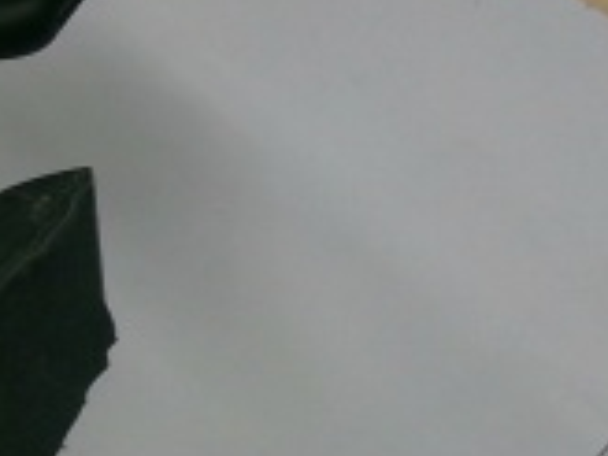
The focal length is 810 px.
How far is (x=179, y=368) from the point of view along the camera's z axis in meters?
0.25

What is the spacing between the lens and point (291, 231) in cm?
28.8

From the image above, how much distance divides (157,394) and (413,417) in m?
0.08

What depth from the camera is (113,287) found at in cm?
26.7

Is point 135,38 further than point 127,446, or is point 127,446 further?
point 135,38

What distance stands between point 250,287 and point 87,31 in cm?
15.4

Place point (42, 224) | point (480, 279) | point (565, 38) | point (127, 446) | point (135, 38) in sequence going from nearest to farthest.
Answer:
point (42, 224)
point (127, 446)
point (480, 279)
point (135, 38)
point (565, 38)

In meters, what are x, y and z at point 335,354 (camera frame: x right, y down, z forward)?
(0.010, 0.039, 0.258)

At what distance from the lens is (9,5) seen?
16.6 centimetres

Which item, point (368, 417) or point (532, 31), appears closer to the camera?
point (368, 417)

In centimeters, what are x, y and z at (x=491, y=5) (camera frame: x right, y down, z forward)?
(9.4, -11.2, 39.4)

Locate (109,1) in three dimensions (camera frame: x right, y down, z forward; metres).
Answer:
(-0.089, -0.104, 0.368)

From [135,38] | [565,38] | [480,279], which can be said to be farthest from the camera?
[565,38]

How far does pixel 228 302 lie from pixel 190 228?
0.03 m

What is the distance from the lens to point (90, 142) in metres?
0.31

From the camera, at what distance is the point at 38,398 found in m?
0.08

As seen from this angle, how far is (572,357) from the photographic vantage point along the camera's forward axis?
10.38 inches

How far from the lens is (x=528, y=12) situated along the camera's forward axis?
394 millimetres

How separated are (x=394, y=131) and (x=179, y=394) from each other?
14.3 cm

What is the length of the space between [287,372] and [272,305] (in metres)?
0.03

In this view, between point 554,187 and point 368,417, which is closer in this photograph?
point 368,417

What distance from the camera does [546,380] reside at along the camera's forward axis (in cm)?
25.7

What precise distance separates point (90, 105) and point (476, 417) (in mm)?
189
